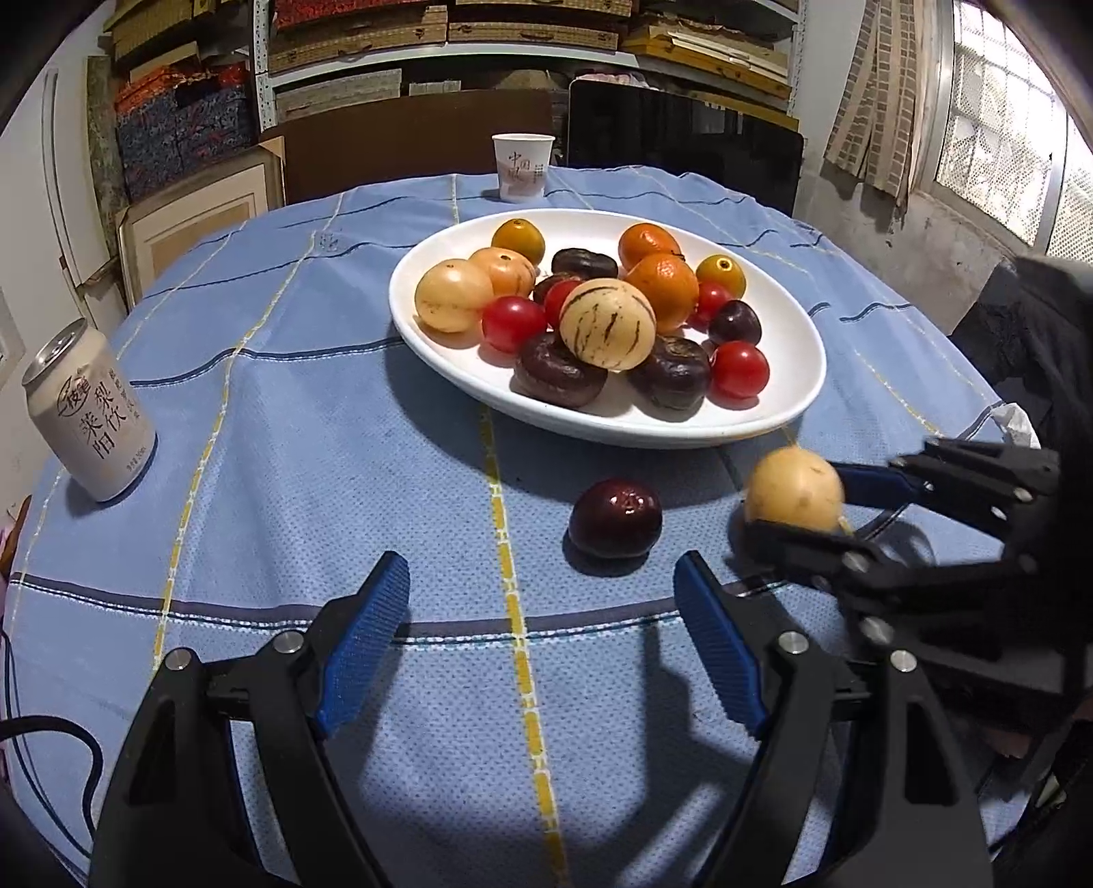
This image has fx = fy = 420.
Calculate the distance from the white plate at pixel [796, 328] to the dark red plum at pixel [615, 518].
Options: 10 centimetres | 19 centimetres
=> 19 centimetres
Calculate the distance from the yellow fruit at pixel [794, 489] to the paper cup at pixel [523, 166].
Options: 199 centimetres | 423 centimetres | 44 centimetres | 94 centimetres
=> 44 centimetres
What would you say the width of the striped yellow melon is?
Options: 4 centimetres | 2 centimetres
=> 4 centimetres
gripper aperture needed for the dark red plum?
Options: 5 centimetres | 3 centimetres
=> 3 centimetres
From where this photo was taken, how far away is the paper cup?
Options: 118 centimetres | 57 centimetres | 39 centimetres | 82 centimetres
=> 39 centimetres
